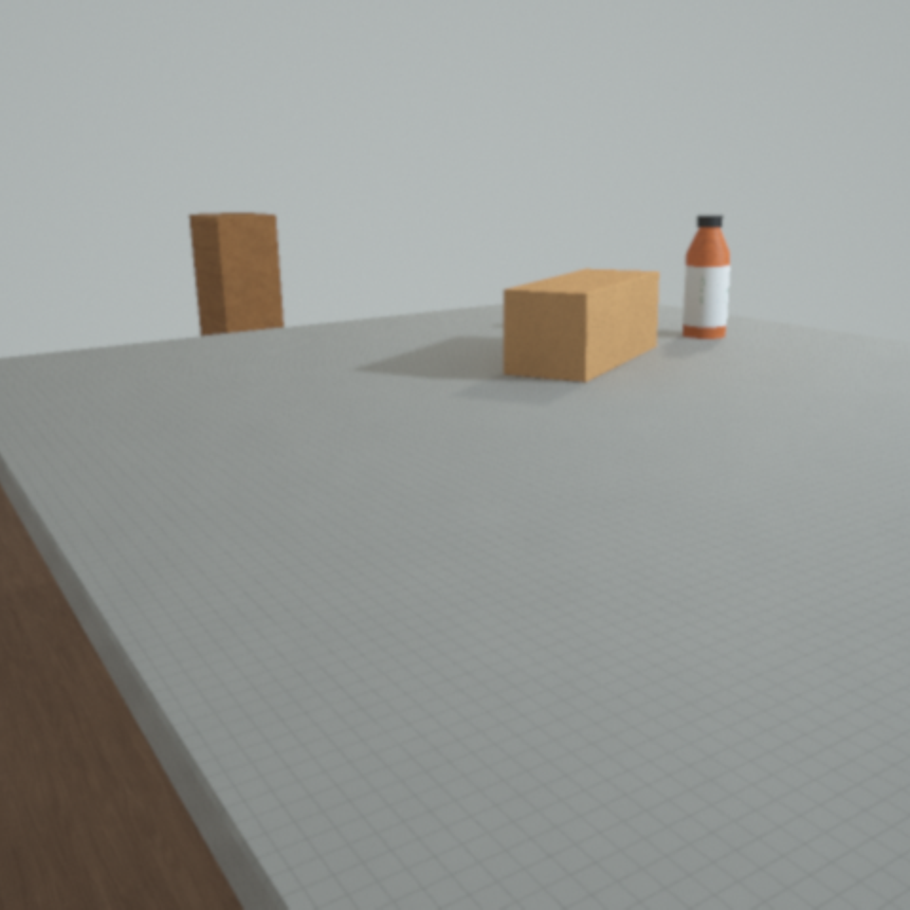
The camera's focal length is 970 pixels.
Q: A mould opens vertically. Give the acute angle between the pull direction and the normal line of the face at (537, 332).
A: approx. 90 deg
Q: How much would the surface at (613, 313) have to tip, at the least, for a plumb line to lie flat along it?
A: approx. 0 deg
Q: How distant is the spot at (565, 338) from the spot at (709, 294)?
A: approx. 29cm
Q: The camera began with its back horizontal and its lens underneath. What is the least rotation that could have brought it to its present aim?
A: approx. 73 deg
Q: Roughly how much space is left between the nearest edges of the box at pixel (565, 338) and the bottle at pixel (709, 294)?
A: approx. 8cm
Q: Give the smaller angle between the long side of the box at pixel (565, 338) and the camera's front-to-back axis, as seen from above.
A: approx. 30 deg
